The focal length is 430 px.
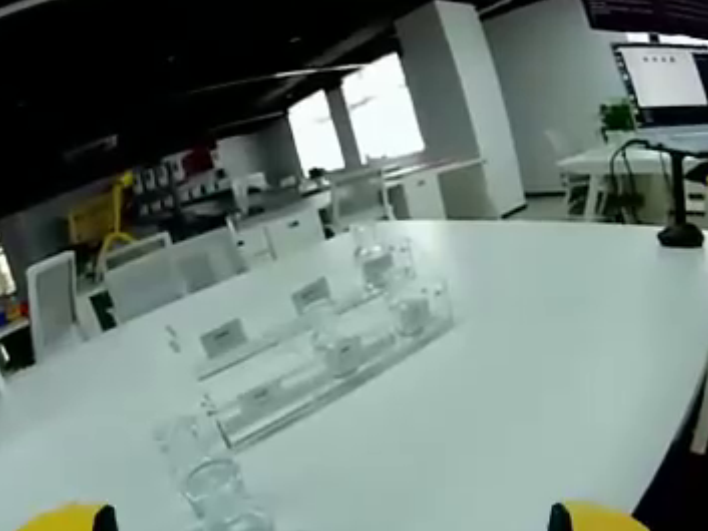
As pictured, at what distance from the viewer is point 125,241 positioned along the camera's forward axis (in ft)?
8.07

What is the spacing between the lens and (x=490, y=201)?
4321 mm

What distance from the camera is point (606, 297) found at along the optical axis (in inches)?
20.29

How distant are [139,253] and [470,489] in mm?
2292

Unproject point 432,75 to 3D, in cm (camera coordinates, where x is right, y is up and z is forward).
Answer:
(88.3, 213.1, 435.2)

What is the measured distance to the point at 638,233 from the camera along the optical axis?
0.73 meters

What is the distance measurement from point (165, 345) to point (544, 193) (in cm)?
530.1

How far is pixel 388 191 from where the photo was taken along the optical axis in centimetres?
336.3

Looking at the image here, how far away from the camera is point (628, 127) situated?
7.574ft

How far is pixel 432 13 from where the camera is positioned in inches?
157.03

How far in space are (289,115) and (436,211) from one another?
10.980 ft

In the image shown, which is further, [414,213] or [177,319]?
[414,213]

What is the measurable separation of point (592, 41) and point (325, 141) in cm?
379.3

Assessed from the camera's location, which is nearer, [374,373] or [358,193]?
[374,373]

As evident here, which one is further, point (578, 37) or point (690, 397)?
point (578, 37)

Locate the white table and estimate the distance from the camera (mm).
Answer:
(538, 357), 432 mm

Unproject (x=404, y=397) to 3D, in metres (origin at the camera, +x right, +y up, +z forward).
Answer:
(0.054, -0.138, 0.429)

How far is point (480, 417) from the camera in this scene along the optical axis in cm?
36.3
